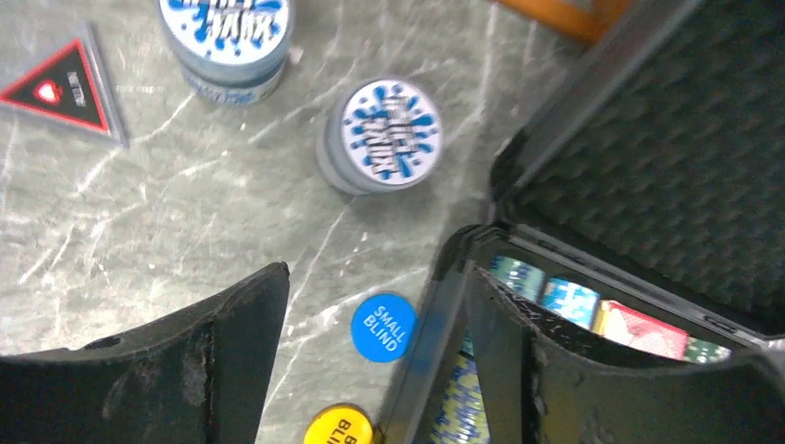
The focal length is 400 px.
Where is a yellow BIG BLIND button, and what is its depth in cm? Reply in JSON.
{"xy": [342, 425], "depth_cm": 28.3}
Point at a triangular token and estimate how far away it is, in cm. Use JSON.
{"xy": [61, 92], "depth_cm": 22.1}
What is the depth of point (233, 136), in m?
0.260
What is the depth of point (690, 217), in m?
0.290
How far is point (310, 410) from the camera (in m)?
0.280
